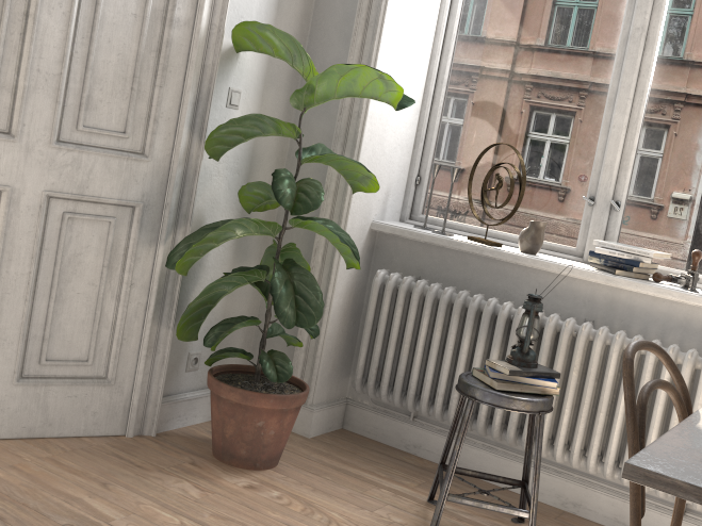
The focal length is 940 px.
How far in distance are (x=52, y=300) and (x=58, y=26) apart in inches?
38.0

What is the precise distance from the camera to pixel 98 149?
3325 millimetres

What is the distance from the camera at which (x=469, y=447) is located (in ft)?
13.0

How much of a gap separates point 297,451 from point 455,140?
60.5 inches

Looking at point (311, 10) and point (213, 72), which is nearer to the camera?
point (213, 72)

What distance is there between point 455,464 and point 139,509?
1049 millimetres

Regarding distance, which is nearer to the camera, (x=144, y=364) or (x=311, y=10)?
(x=144, y=364)

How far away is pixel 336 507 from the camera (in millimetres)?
3329

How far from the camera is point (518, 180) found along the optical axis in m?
4.10

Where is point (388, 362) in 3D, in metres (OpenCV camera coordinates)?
(0.15, 0.41, 3.95)

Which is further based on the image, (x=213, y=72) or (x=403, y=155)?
(x=403, y=155)

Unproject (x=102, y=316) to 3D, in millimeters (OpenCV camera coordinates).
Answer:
(-921, 199, 3482)

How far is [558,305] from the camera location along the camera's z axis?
3.77 metres

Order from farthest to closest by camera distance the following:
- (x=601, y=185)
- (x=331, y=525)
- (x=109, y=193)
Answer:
(x=601, y=185) → (x=109, y=193) → (x=331, y=525)

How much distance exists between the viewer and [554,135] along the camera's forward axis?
4011 millimetres

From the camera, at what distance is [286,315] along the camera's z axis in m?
3.34

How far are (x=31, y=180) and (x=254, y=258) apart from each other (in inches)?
44.4

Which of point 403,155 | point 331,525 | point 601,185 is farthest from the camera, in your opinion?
point 403,155

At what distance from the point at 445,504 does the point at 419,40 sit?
6.40 feet

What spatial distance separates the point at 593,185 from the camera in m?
3.91

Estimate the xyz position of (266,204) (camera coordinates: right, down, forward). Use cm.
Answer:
(-34, -23, 378)

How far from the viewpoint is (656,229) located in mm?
3809

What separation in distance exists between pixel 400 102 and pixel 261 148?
806 mm
